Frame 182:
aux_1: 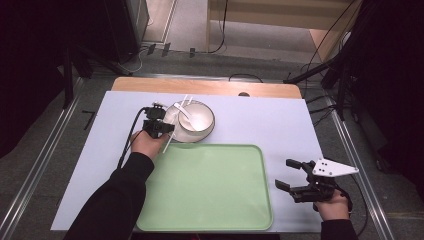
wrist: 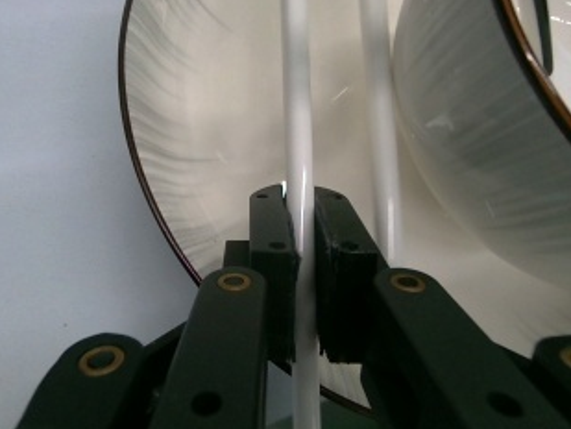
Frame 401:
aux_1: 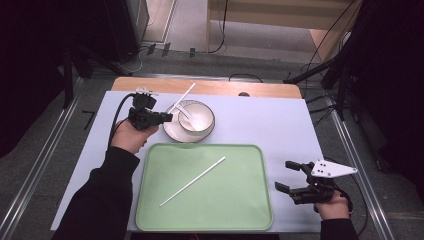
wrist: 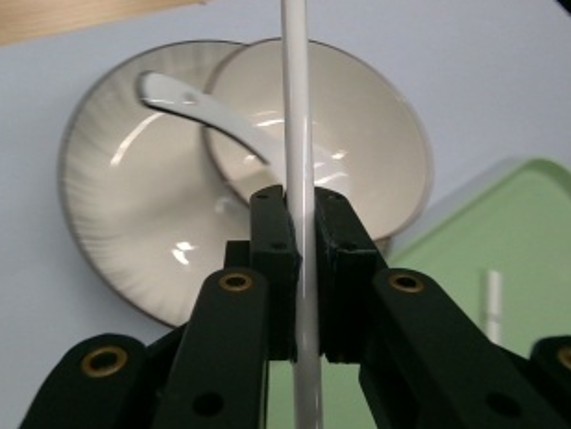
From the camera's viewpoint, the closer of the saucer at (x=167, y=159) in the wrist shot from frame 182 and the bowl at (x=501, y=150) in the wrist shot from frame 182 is the bowl.
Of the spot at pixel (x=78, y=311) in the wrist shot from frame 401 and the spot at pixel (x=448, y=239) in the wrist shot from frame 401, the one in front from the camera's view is the spot at pixel (x=78, y=311) in the wrist shot from frame 401.
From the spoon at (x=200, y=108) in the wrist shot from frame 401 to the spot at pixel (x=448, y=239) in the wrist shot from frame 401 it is 19.5 cm.
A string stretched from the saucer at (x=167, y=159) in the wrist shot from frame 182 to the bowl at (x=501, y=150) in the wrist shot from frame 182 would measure 7.3 cm.
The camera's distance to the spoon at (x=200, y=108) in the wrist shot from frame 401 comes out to 16.1 cm.
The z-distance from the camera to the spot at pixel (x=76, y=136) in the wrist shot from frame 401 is 19.7 cm.
